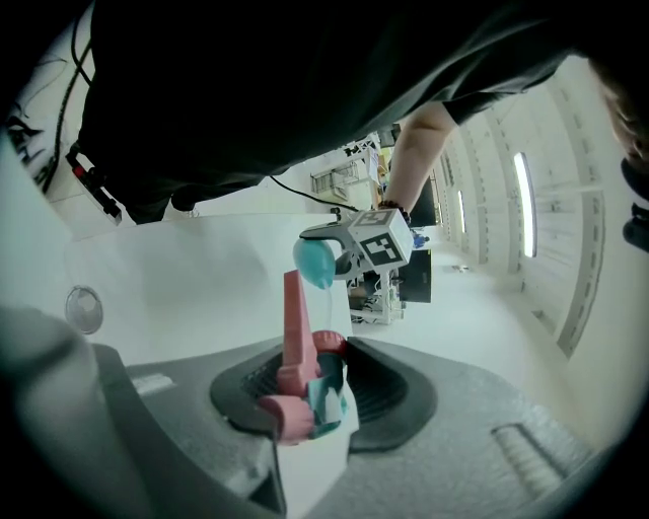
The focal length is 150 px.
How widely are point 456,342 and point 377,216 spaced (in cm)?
173.2

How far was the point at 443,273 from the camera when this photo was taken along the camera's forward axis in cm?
232.4

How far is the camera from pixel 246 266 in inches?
11.58

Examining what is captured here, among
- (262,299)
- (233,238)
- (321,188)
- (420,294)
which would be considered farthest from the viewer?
(321,188)

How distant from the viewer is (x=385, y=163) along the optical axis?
1.444 meters

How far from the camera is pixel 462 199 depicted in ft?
10.450

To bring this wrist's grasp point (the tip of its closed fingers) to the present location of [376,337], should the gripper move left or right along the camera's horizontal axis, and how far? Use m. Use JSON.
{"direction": "right", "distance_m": 0.569}

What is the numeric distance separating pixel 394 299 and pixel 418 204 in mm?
1058

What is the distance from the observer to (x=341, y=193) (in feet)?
6.091

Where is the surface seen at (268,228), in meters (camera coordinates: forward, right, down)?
(0.343, -0.137, -0.076)

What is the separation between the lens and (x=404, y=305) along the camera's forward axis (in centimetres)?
157.6

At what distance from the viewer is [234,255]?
0.273 m

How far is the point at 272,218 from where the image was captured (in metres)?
0.354

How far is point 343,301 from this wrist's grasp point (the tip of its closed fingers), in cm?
56.3

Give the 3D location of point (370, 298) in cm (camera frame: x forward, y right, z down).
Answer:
(200.1, 60.2, 51.7)

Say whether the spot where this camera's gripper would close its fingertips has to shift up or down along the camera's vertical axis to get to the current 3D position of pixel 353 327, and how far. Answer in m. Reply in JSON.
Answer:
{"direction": "down", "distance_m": 0.797}

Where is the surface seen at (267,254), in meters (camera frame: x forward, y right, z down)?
(0.337, -0.136, -0.013)

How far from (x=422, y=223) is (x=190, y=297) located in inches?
69.74

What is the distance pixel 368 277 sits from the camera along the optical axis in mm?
1971

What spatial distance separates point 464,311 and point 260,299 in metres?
2.307

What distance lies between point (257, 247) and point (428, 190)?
1.681m

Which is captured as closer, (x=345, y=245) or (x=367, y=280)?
(x=345, y=245)

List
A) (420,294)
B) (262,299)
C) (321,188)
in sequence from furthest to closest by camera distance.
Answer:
1. (321,188)
2. (420,294)
3. (262,299)

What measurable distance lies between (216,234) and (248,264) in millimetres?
87

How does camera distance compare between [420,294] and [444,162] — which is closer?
[420,294]

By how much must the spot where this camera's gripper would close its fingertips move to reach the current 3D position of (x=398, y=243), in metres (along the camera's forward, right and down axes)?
(0.097, 0.108, -0.077)

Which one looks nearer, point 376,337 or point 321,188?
point 376,337
